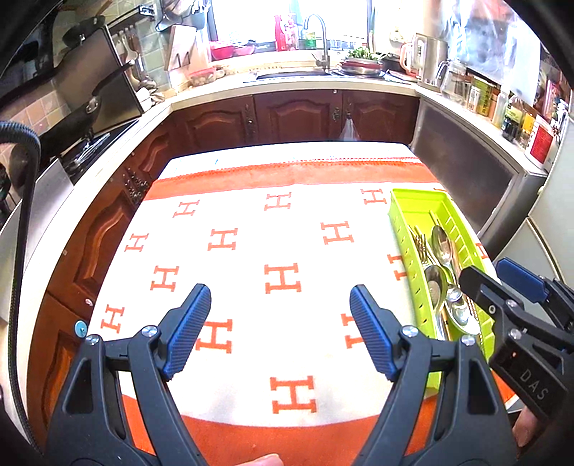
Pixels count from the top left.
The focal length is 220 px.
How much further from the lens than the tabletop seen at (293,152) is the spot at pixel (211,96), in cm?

24.2 centimeters

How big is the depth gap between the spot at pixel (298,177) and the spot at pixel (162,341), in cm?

36.2 centimeters

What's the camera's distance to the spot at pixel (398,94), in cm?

75.4 centimeters

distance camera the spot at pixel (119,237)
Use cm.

47.7 centimeters

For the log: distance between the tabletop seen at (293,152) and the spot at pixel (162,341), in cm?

50.1 centimeters

